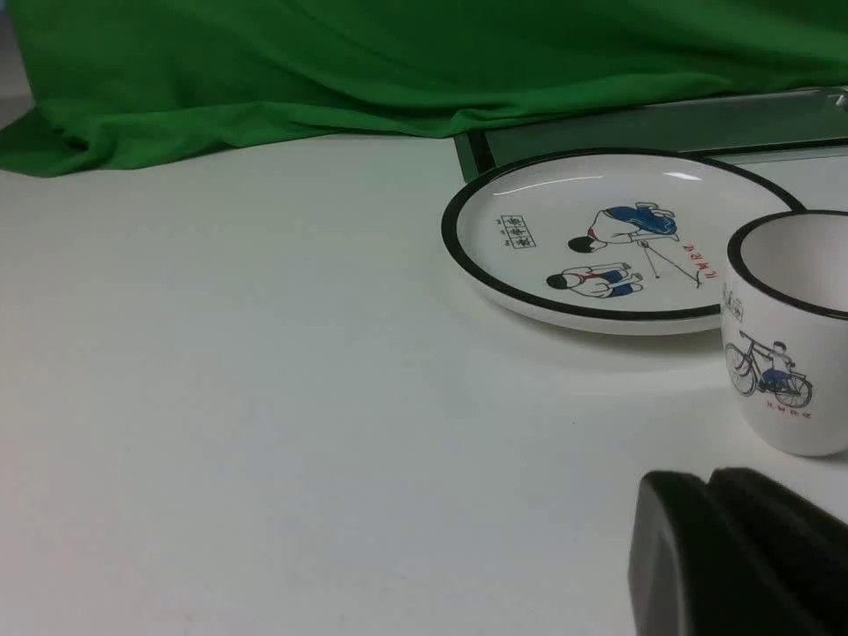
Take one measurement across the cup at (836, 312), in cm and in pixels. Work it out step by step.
Actual span ≈ 9.2 cm
Opposite edges: (836, 211), (836, 452)
Apparent span = 452 - 211 = 241 px
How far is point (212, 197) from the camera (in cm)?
54.7
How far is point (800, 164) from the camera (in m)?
0.517
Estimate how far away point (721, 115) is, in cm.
58.1
